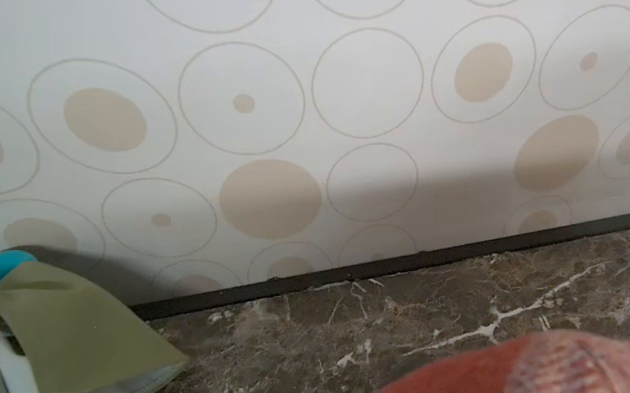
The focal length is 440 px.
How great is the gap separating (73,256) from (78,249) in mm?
11

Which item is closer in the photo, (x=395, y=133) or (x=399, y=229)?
(x=395, y=133)

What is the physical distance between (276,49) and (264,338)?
0.28m

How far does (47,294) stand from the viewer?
41.0 cm

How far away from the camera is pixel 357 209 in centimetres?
52.1

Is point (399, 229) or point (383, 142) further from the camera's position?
point (399, 229)

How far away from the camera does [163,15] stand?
37.6 cm

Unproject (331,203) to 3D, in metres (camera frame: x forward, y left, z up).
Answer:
(0.512, -0.023, -0.009)

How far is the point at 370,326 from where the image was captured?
0.48m

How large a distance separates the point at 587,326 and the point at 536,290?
6.9cm

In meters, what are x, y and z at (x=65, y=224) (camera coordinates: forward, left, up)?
(0.495, 0.235, -0.031)

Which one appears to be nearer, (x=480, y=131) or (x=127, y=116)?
(x=127, y=116)

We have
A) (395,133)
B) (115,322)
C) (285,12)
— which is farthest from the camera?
(395,133)

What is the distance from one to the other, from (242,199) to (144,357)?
17.0cm

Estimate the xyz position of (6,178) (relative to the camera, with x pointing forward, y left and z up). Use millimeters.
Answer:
(456, 259, 9)

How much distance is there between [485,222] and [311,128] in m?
0.26

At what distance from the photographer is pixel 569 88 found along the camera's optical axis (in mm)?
436

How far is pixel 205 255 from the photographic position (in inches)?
21.36

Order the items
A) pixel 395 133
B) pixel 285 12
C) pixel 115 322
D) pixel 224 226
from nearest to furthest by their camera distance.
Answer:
pixel 285 12, pixel 115 322, pixel 395 133, pixel 224 226

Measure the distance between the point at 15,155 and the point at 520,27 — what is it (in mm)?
448

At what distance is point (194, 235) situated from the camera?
0.52 metres

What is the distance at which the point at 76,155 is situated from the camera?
0.45 meters

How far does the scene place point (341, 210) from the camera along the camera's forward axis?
51.9 cm
